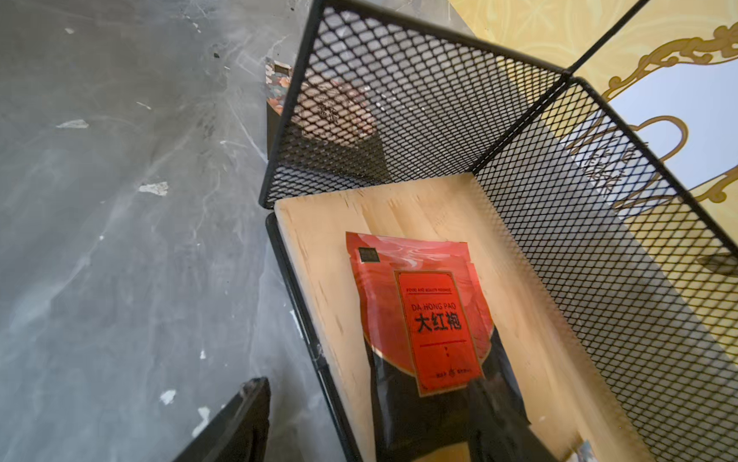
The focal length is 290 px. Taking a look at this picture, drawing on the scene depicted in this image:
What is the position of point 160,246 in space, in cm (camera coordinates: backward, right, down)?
(-11.7, -8.7, 0.6)

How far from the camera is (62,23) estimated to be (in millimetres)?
146

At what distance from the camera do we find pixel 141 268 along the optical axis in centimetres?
11.1

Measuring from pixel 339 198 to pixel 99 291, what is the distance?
4.15 inches

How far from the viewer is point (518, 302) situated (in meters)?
0.180

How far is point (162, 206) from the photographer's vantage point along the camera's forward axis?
125 mm

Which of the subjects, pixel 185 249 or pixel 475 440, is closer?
pixel 475 440

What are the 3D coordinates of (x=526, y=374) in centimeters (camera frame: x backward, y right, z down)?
(-15.4, 8.4, 7.1)

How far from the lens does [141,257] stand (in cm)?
11.3

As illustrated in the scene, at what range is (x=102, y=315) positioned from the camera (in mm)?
99

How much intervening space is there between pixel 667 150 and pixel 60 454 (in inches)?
19.99

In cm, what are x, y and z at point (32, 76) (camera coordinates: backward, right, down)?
(-12.6, -15.3, -6.5)

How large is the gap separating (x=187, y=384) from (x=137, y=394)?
14mm

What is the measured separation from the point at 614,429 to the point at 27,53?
350 mm

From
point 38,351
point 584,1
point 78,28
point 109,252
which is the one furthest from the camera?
point 584,1

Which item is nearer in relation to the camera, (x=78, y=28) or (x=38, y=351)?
(x=38, y=351)

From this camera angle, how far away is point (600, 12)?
0.338 meters

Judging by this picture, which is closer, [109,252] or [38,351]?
[38,351]

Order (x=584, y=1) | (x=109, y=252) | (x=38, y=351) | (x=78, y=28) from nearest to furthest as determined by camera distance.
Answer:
(x=38, y=351), (x=109, y=252), (x=78, y=28), (x=584, y=1)

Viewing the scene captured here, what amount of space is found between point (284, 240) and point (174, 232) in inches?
1.83

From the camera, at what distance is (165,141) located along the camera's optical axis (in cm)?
14.0

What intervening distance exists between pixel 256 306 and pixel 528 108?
7.64 inches

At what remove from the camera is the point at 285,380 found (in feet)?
0.378
